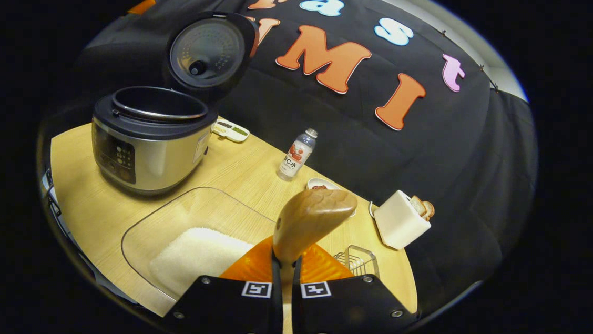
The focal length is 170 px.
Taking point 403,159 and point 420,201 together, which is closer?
point 420,201

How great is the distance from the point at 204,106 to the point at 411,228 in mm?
677

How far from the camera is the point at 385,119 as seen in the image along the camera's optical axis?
2.068 ft

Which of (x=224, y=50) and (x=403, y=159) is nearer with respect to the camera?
(x=224, y=50)

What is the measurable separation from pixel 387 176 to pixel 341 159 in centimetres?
24.7

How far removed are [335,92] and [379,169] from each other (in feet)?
1.439

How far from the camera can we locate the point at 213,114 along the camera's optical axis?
0.966 ft

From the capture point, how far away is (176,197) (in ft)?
0.849

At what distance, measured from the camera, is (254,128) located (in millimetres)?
769

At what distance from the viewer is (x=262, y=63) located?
2.055 feet

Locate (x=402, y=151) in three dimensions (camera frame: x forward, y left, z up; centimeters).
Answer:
(66.2, -49.1, 7.6)

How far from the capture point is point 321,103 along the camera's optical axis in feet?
2.188

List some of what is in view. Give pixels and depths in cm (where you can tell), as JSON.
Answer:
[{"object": "rice cooker", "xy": [150, 141], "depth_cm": 15.3}, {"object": "white toaster", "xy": [400, 219], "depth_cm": 45.1}, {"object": "pale woodgrain bench", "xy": [90, 207]}, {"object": "small bottle", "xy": [296, 154], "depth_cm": 49.7}, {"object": "wooden spoon", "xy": [311, 222]}, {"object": "wire chopstick holder", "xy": [355, 261]}]

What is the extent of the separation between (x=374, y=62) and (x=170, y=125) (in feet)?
2.535

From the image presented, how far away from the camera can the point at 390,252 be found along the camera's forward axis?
43.0 cm

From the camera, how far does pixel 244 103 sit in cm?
72.5

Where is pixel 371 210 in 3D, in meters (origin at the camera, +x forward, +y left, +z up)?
(0.649, -0.326, -0.212)

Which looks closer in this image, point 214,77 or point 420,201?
point 214,77
